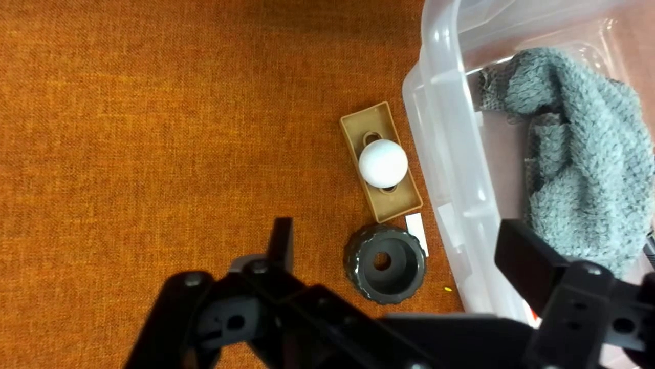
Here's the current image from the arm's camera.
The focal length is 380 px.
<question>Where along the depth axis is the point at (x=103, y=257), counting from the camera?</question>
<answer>approximately 0.281 m</answer>
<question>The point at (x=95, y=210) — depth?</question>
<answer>approximately 0.279 m</answer>
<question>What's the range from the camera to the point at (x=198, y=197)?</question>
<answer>approximately 0.291 m</answer>
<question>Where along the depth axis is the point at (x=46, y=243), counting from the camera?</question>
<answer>approximately 0.275 m</answer>
